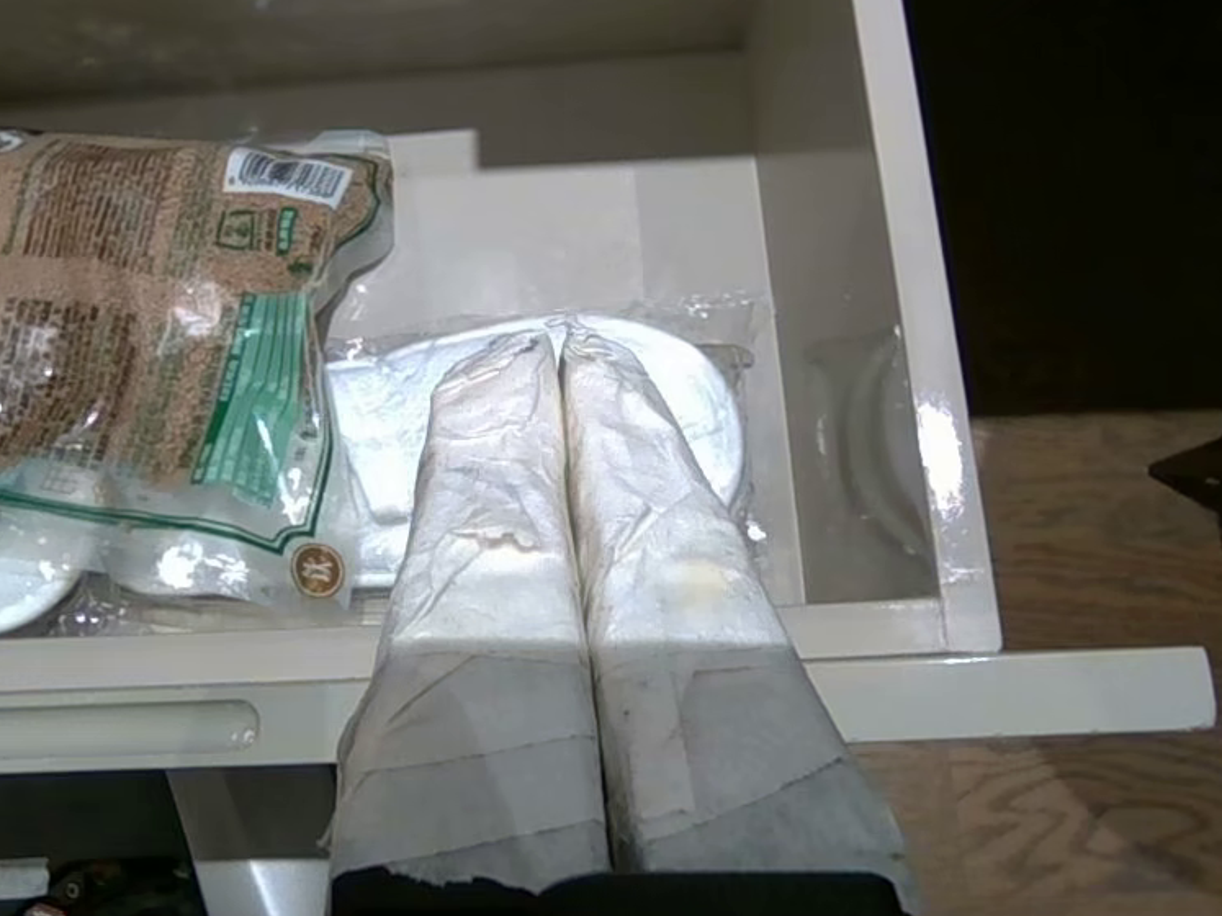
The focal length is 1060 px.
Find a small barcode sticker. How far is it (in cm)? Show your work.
Location: (259, 175)
Edges: (225, 168), (345, 187)
Apparent span = √((345 - 225)² + (187 - 168)²) = 121 px
Physical span ≈ 5.4 cm
Depth = focal length · physical span / apparent span = 1060 · 5.4 / 121 = 47.3 cm
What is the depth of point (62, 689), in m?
0.284
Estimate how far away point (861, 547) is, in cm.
38.2
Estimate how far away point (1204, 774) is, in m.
0.825
